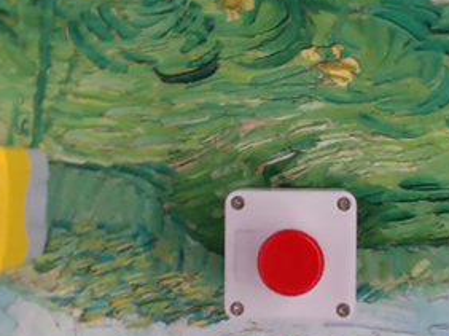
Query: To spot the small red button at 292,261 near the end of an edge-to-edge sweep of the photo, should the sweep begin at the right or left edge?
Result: left
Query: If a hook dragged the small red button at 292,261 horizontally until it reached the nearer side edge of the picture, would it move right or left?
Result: right
